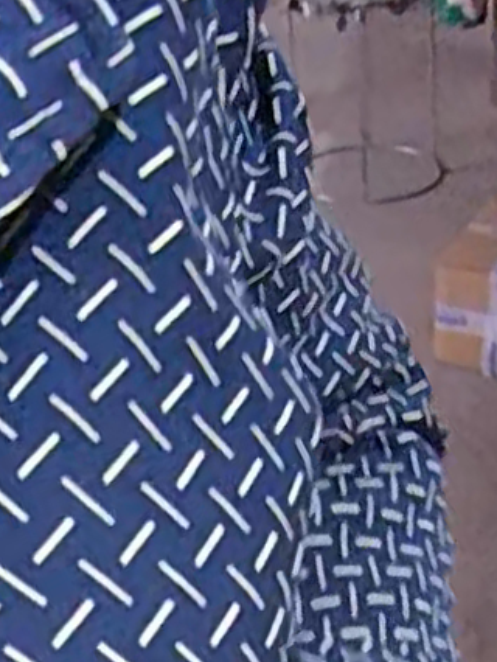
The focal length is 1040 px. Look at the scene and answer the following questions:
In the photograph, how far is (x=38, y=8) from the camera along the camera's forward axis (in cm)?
17.6

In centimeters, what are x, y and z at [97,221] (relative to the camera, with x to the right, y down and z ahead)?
(-2.5, -1.8, 18.2)

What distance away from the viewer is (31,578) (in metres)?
0.156

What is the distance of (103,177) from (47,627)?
7.6 centimetres

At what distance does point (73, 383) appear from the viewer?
0.171 meters

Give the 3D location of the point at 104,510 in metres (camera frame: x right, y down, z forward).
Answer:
(-0.023, 0.029, 0.166)

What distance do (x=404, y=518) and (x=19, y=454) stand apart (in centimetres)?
19.7

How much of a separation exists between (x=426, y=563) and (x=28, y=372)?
0.198 metres

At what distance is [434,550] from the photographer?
337 millimetres

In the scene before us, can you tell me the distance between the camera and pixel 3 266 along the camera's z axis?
0.181 m

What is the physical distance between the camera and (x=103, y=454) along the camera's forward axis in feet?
0.554

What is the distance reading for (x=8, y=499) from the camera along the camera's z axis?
0.528ft

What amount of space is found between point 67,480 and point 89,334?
0.025 meters

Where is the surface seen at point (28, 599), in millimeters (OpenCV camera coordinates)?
(-33, 40, 154)

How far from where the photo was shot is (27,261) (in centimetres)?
18.1

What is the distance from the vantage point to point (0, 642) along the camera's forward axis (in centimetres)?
15.0
